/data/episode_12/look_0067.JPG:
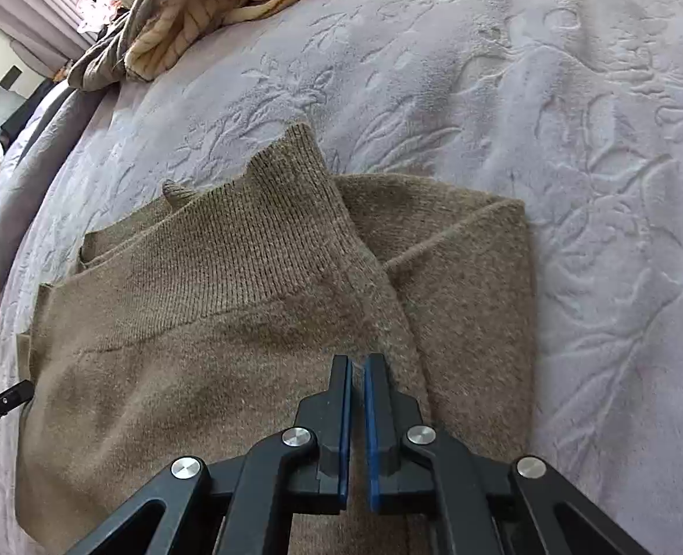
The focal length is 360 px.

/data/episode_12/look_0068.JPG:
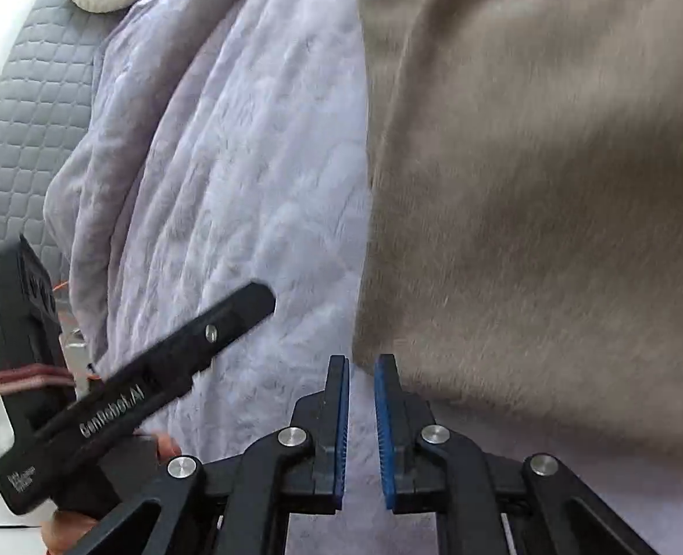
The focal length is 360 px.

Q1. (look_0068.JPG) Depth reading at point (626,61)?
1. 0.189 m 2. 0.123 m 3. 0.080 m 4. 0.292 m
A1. 3

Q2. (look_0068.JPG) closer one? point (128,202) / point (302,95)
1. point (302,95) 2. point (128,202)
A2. 1

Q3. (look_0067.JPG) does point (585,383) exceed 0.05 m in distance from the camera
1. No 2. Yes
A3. 2

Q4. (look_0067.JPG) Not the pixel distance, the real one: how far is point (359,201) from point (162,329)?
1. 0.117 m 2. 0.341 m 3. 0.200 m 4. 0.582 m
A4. 1

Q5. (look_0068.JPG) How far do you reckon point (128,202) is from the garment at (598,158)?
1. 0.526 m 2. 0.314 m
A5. 1

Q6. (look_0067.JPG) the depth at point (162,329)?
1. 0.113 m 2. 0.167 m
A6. 2

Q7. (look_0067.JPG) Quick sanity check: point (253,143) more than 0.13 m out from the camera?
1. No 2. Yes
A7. 2

